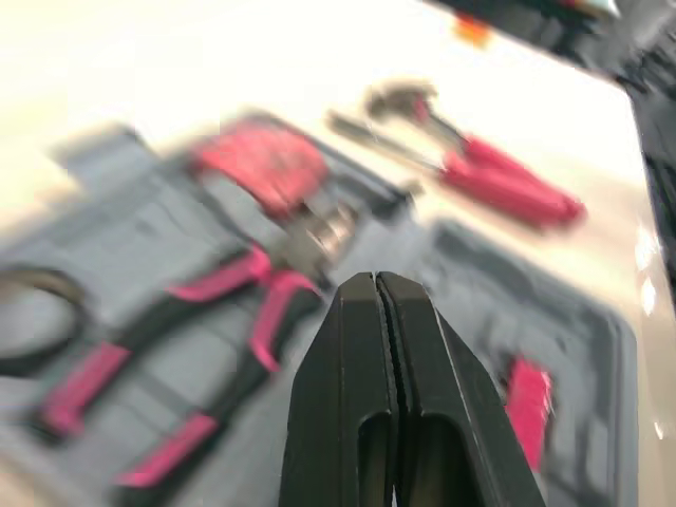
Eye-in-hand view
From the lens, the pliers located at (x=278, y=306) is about 16 centimetres away.
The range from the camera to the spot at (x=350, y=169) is 24 centimetres.
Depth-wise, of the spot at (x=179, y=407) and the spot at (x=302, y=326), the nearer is the spot at (x=179, y=407).
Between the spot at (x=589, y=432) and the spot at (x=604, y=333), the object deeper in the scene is the spot at (x=604, y=333).
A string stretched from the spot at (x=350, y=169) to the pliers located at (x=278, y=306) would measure 11 centimetres.
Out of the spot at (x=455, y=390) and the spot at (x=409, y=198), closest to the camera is the spot at (x=455, y=390).
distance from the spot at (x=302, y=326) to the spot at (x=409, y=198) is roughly 10 centimetres
